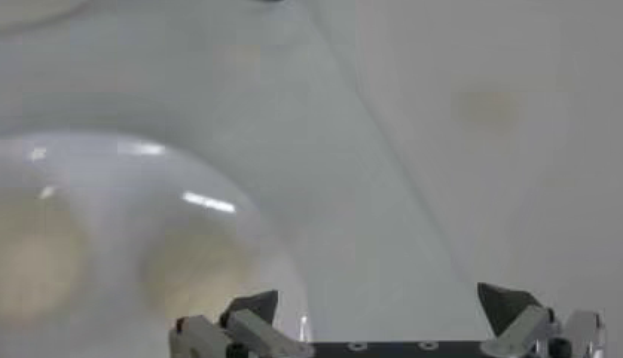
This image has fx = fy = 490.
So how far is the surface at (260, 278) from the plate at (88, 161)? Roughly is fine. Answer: 164 mm
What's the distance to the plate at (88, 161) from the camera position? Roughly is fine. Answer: 382 mm
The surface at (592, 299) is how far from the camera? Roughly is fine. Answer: 488 mm
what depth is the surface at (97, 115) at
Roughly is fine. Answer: 422 mm
